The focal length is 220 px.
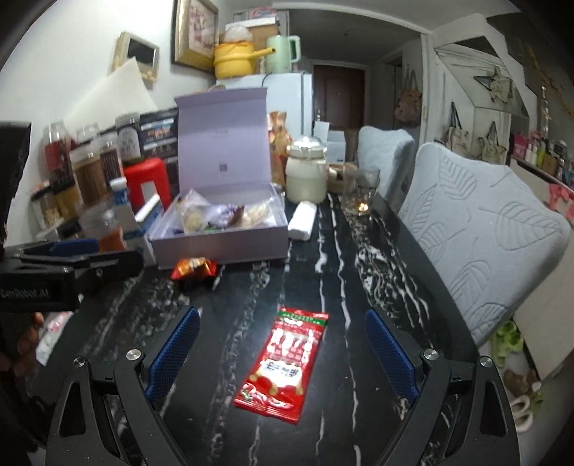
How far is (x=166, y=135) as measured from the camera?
1.454 feet

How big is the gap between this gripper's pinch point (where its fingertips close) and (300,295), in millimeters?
164

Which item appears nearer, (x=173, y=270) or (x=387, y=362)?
(x=387, y=362)

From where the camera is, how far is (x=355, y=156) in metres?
0.962

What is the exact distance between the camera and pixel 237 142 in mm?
479

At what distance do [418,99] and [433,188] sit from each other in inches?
75.94

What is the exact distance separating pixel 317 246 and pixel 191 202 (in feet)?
0.814

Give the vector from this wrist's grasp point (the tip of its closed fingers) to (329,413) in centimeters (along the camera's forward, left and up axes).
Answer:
(2.7, -4.2, -11.8)

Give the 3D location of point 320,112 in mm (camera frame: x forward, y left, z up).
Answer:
(3375, -672, 2340)

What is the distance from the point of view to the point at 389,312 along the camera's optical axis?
255mm

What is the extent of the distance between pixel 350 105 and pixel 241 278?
13.237 ft

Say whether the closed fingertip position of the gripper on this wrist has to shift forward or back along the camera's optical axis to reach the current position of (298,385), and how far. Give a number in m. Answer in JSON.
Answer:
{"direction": "forward", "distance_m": 0.046}

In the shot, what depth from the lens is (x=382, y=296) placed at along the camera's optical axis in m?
0.280

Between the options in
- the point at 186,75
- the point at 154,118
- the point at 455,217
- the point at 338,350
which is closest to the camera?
the point at 338,350

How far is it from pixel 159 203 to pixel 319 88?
3.909 metres

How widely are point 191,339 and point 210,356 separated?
0.136m

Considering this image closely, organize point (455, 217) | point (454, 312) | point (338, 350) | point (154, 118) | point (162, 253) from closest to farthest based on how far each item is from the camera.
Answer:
1. point (338, 350)
2. point (454, 312)
3. point (162, 253)
4. point (455, 217)
5. point (154, 118)

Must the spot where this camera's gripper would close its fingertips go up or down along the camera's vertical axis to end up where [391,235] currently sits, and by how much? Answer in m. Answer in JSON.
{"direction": "up", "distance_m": 0.055}

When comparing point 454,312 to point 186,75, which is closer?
point 454,312

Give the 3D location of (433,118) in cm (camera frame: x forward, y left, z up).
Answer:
(137.5, -133.6, 111.9)

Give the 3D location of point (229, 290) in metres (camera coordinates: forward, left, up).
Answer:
(0.297, 0.073, -0.064)

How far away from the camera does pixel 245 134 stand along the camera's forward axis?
1.571ft

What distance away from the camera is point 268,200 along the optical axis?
0.405 metres

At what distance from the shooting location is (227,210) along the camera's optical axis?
0.436 m

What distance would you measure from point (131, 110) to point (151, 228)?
0.461m

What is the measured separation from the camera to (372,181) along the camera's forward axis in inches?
17.39

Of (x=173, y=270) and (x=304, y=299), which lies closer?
(x=304, y=299)
